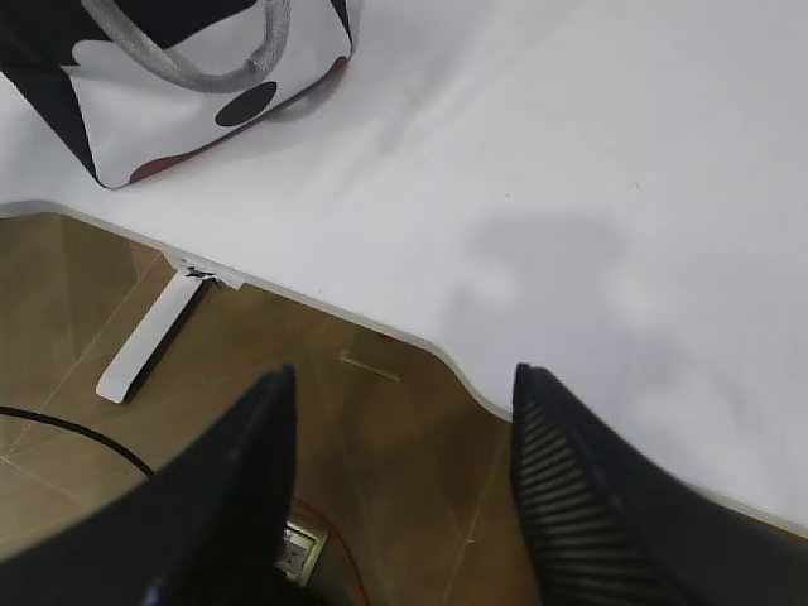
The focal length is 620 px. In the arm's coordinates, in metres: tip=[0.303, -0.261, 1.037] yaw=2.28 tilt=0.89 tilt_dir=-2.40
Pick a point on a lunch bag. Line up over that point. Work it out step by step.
Lunch bag: pixel (128, 126)
Spot straight below the gripper: (415, 572)
Error right in the image ≈ -0.192 m
Error up in the image ≈ 0.262 m
Image right, in the arm's axes = (cos(yaw), sin(yaw)) = (cos(2.28), sin(2.28)) = (-0.651, 0.759)
Image up, in the arm's axes = (-sin(yaw), cos(yaw)) = (-0.759, -0.651)
Move = error right · image right + error up · image up = -0.192 · (-0.651, 0.759) + 0.262 · (-0.759, -0.651) = (-0.074, -0.316) m
Goal = tip + move = (0.303, -0.261) + (-0.074, -0.316) = (0.229, -0.577) m
Length of the move = √((-0.074)² + (-0.316)²) = 0.325 m
Lined up to begin with (within 0.02 m)? 0.325 ≥ 0.02, so no
